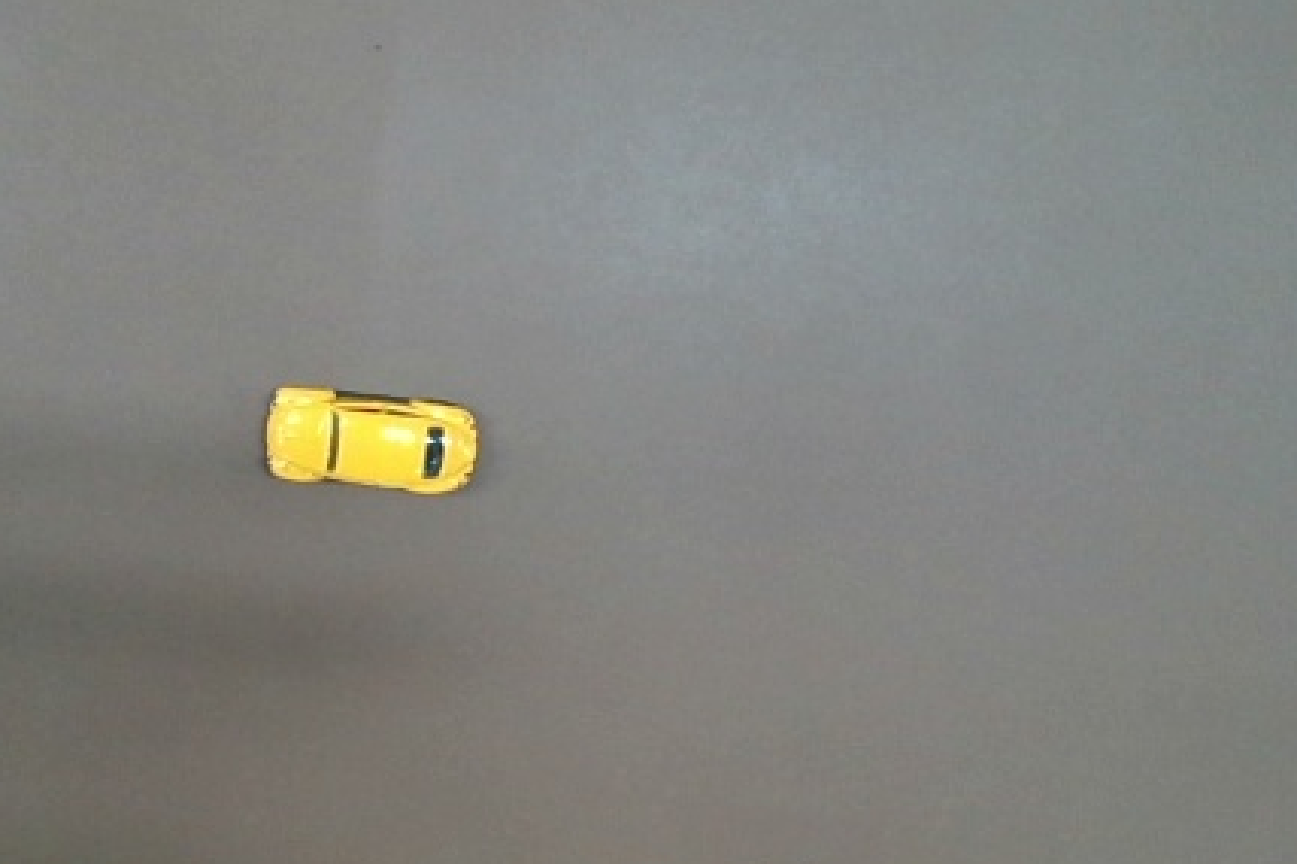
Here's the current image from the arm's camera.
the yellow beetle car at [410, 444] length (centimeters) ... 10.5
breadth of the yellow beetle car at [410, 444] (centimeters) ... 4.5
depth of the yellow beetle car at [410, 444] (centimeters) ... 57.4
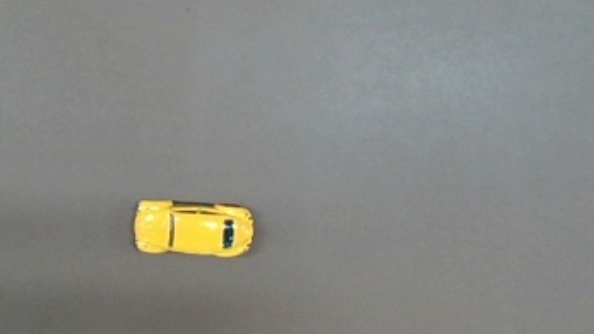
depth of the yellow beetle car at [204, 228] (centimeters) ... 57.4
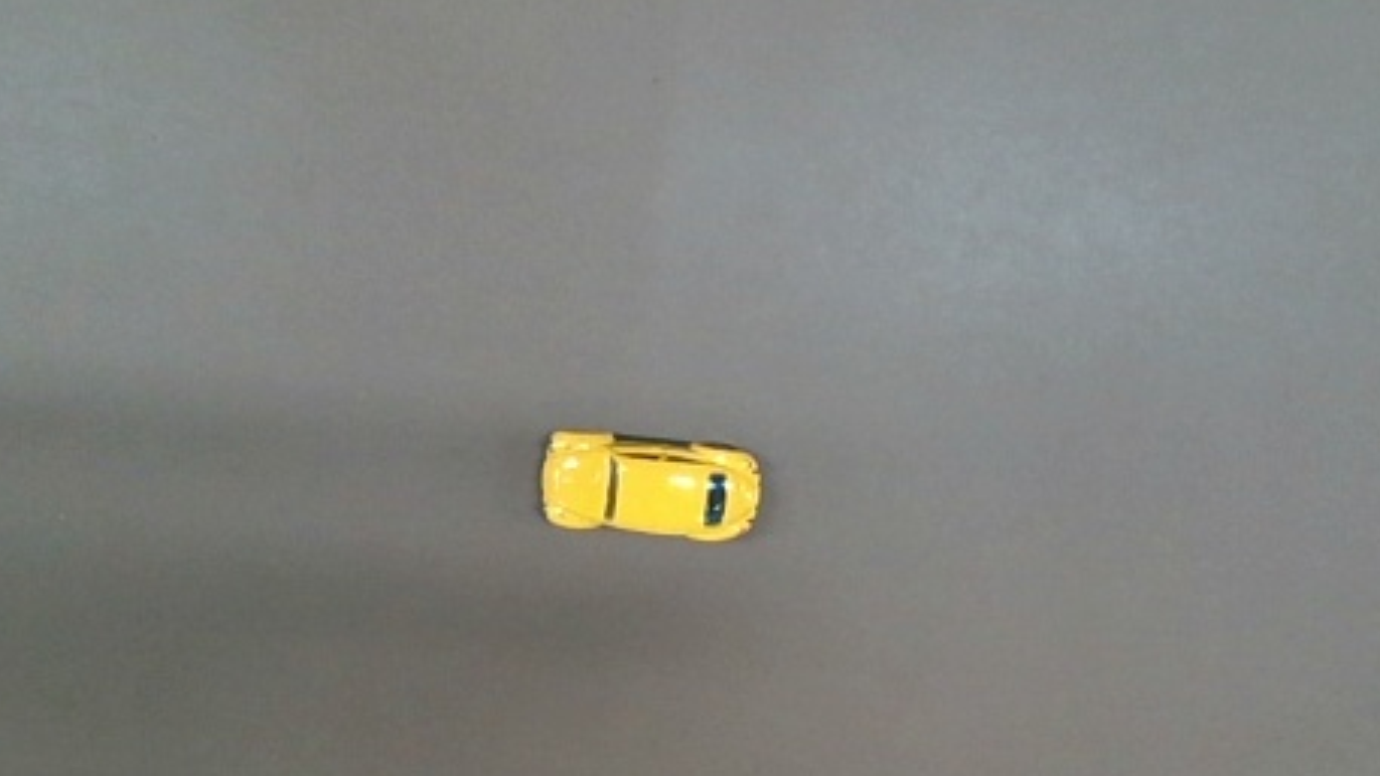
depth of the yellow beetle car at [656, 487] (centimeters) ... 54.9
